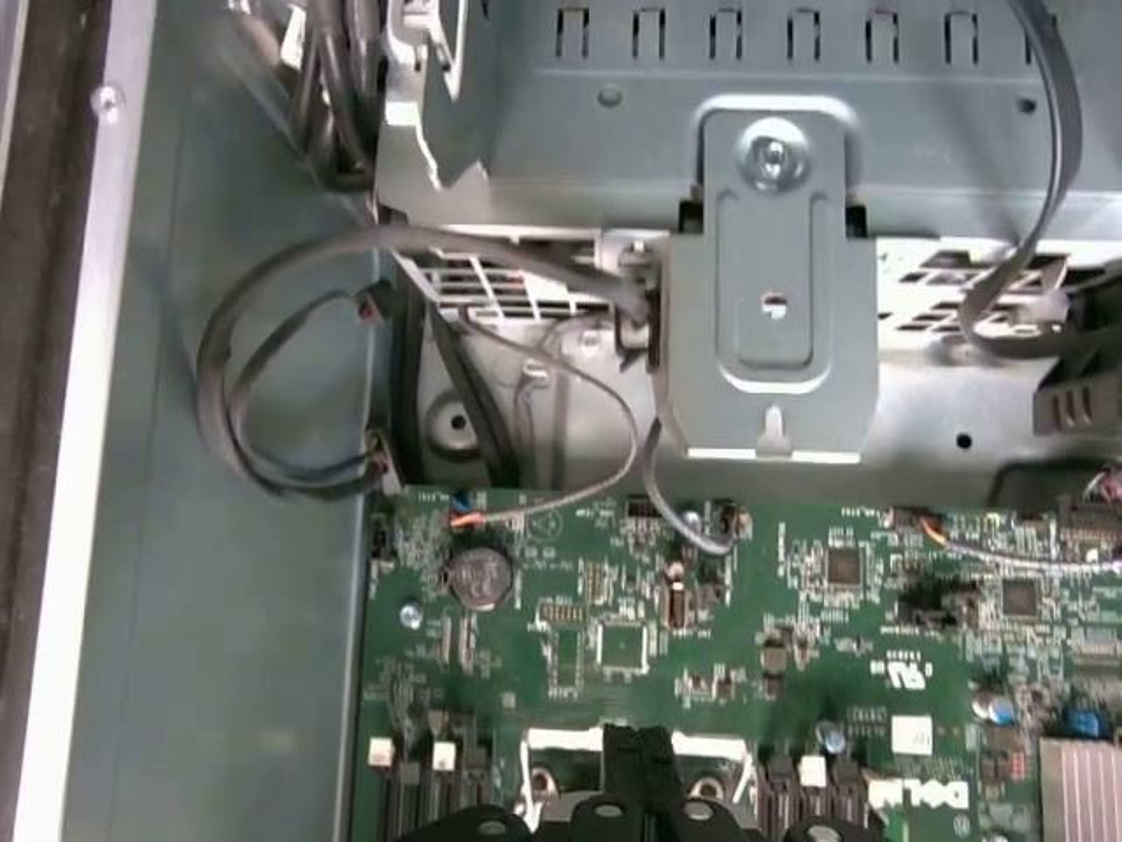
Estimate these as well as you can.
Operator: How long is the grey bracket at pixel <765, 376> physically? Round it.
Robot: Around 8cm, longest side.
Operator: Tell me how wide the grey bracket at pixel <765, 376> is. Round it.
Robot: Maybe 5cm.
